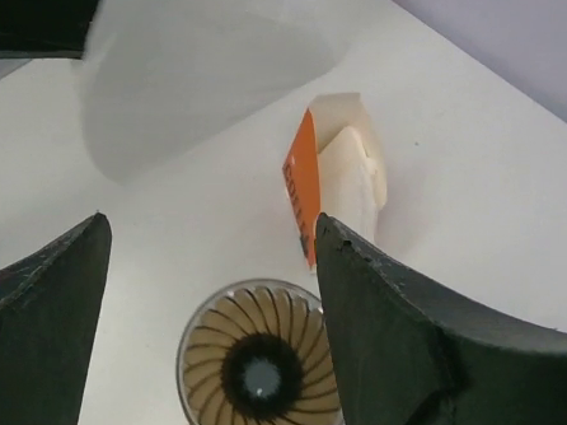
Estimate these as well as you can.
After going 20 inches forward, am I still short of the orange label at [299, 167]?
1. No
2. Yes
1. No
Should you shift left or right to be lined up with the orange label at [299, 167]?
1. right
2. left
1. right
